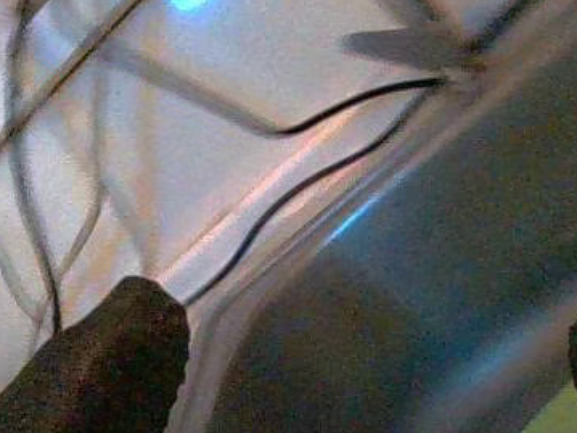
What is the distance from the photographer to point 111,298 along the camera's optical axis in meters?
0.093

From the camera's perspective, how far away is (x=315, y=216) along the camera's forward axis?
483mm

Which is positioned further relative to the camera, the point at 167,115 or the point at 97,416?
the point at 167,115

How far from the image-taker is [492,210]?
0.437 meters

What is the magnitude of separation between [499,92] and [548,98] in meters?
0.033

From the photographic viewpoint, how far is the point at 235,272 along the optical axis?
54.2 cm

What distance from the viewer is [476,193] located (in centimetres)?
43.6

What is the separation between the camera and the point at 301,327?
17.26 inches

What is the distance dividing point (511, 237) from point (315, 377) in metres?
0.168

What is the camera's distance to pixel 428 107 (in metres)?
0.490

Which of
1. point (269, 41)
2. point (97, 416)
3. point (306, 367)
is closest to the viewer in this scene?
point (97, 416)

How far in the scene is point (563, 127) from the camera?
1.372ft

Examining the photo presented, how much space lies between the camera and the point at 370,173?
18.33 inches

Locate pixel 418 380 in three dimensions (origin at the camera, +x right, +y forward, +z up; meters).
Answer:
(0.094, 0.452, -0.119)

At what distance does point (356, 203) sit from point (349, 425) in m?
0.154

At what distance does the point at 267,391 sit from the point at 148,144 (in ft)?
0.762

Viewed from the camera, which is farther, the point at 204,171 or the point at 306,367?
the point at 204,171

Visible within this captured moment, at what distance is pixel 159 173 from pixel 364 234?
18.8cm

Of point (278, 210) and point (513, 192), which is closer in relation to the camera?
point (513, 192)

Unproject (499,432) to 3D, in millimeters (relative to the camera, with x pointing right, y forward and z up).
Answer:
(142, 412, -145)

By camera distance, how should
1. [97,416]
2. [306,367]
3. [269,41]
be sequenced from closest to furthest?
[97,416], [306,367], [269,41]

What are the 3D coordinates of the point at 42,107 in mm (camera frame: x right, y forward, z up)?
(-186, 511, 82)

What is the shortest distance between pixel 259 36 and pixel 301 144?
0.089 m
